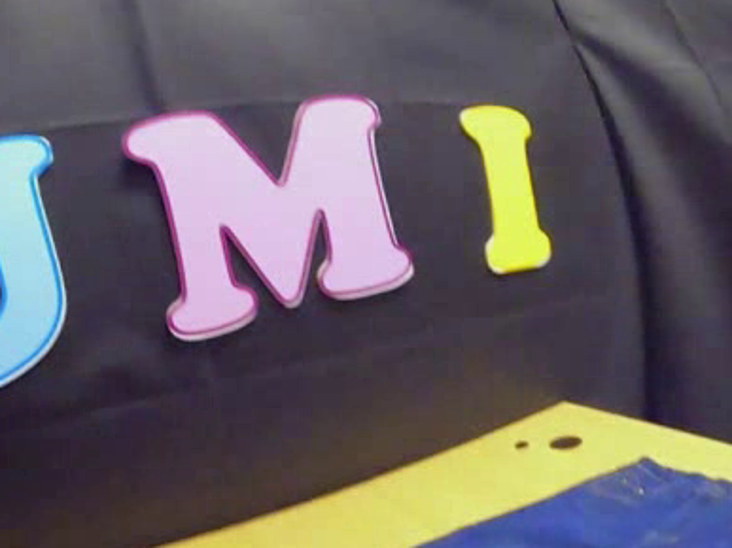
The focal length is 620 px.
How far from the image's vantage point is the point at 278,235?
0.669 m

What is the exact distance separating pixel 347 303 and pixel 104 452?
35.3 cm

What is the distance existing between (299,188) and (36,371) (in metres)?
0.371

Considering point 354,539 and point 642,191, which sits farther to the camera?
point 642,191

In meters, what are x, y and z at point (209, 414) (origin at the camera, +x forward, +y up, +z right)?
(0.661, -0.184, -0.179)

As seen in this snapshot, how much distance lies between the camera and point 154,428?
0.629 metres

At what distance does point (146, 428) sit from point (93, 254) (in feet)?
0.770

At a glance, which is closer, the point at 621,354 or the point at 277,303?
the point at 277,303

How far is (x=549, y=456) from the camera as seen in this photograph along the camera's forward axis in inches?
32.49

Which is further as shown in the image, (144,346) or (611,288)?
(611,288)

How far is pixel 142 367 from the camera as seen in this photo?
23.48 inches

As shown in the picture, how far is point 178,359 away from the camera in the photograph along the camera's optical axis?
0.619 meters

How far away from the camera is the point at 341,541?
2.217ft

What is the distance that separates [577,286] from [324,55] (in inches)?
20.96

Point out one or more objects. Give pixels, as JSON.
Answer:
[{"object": "yellow wooden table", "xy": [256, 547]}]

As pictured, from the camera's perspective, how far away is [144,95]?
0.598 m

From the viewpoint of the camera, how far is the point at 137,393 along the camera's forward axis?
59.7 centimetres

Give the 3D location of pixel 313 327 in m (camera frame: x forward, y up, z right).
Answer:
(0.713, -0.072, -0.063)
